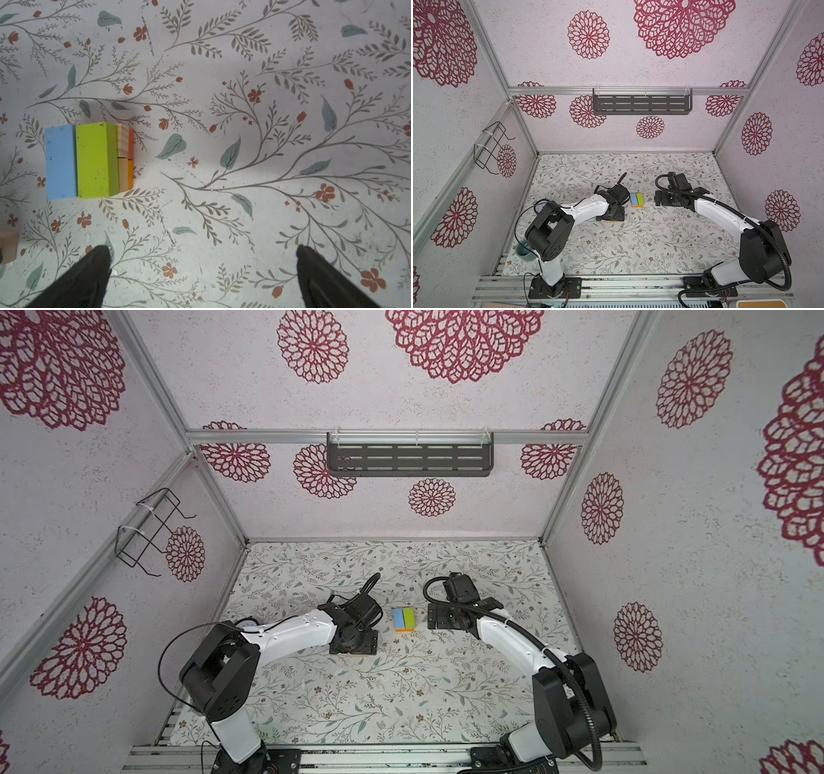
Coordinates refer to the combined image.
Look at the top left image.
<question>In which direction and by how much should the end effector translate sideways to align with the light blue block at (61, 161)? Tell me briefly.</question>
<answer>Best guess: 12.3 cm left.</answer>
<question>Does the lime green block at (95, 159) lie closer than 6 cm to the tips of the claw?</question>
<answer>No</answer>
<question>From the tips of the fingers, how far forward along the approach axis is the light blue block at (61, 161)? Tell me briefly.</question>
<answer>Around 8.7 cm forward.</answer>
